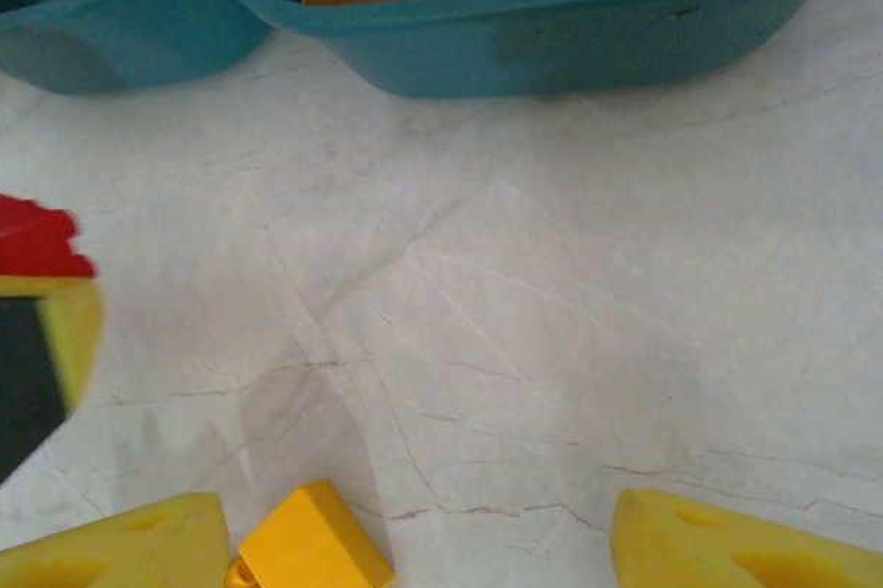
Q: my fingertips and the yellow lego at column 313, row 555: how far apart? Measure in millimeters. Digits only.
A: 91
